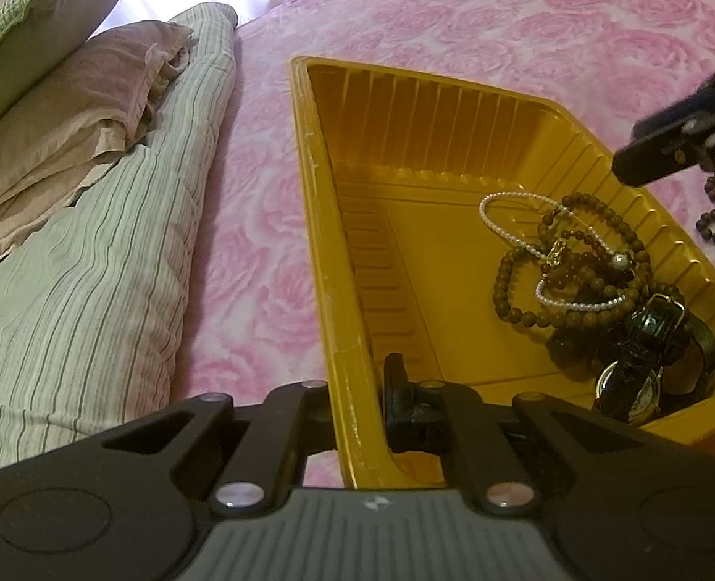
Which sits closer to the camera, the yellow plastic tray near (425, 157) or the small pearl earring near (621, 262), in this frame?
small pearl earring
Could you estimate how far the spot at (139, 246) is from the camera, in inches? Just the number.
14.6
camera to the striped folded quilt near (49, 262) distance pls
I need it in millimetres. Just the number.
379
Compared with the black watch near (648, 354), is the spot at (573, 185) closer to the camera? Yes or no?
no
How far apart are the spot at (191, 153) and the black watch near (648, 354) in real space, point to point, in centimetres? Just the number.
49.5
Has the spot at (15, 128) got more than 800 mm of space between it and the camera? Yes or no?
no
